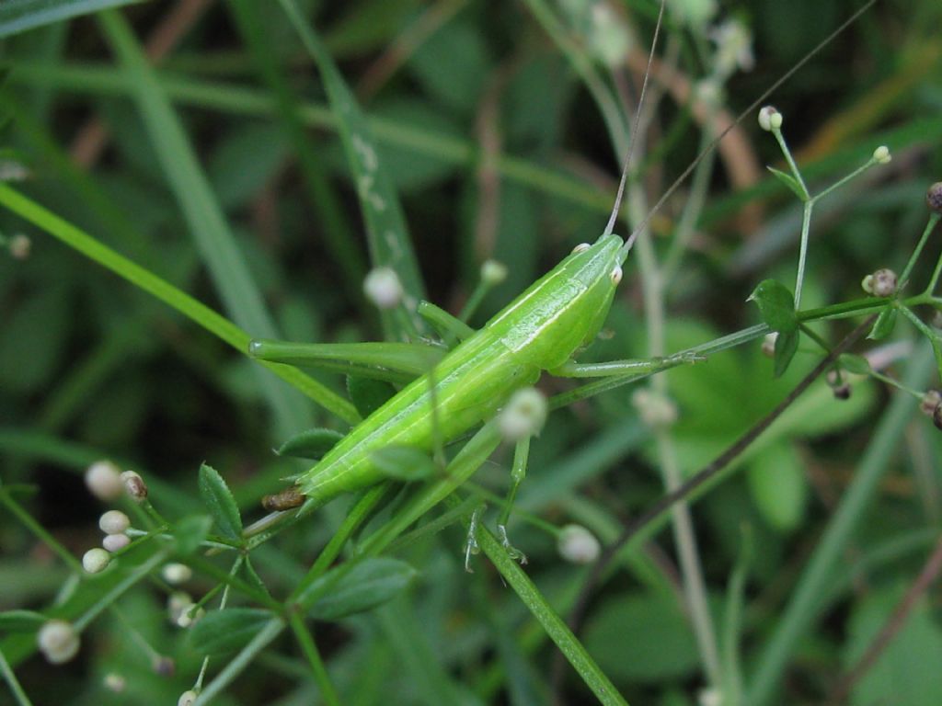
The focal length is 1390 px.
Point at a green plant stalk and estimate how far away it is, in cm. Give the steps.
Location: (670, 455)
Edge pixels: (636, 134), (711, 684)
Size in pixels = sqrt((711 - 636)**2 + (684 - 134)**2) = 555 px
Physical size ~ 4.5 cm
Distance from the camera = focal length * physical size / size in pixels = 1390 * 4.5 / 555 = 11.3 cm
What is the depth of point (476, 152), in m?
0.13
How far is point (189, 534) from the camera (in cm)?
6.8
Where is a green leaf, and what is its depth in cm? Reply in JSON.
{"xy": [633, 643], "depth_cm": 12.1}
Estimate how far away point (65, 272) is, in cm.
13.1
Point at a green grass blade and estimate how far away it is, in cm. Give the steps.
Location: (201, 210)
Edge pixels: (110, 14), (295, 428)
Size in pixels = sqrt((295 - 110)**2 + (428 - 14)**2) = 453 px
Physical size ~ 3.8 cm
Distance from the camera = focal length * physical size / size in pixels = 1390 * 3.8 / 453 = 11.7 cm
